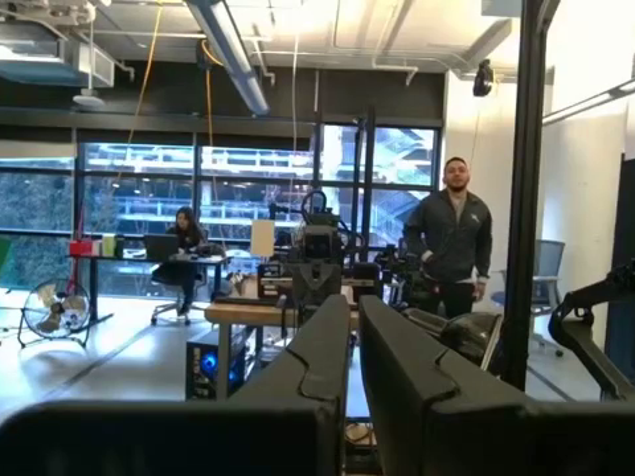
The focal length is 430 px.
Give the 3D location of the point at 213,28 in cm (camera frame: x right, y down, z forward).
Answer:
(-56.9, -114.8, 234.4)

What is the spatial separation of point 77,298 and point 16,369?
795 millimetres

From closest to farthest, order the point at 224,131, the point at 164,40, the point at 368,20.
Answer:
the point at 368,20, the point at 164,40, the point at 224,131

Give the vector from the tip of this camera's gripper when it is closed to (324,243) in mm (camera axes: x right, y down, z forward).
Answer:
(2, -11, 576)

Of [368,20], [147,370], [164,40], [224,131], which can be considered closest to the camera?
[147,370]

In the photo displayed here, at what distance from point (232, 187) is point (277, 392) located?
4589 millimetres

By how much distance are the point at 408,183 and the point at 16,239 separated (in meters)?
4.205

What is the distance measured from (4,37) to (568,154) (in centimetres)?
486.4

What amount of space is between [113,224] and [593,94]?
4.662 meters

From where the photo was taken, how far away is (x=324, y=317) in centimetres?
8.9

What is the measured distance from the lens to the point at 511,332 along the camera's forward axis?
2.453 ft

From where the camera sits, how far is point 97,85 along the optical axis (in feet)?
14.056

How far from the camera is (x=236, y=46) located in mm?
2600

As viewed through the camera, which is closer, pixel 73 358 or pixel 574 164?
pixel 73 358

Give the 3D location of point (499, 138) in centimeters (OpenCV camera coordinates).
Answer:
(176.6, -97.0, 416.1)

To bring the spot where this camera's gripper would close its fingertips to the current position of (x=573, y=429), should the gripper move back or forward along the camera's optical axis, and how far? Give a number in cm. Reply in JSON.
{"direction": "back", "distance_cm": 7.4}

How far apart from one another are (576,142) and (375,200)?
1.907 meters

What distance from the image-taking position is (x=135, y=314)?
4.283 m

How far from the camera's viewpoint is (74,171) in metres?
4.515

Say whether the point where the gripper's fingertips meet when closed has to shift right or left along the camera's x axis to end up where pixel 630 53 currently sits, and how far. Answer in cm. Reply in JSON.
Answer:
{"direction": "right", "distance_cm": 234.4}

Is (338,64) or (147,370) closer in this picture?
(147,370)

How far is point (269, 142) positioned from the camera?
14.838 ft

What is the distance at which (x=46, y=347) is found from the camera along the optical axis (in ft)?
11.640

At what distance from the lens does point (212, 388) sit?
7.794ft

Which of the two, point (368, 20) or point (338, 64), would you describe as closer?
point (368, 20)

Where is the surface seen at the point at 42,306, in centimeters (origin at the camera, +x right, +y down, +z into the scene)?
(-239.7, 59.5, 369.9)

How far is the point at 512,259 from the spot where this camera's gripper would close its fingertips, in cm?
72.3
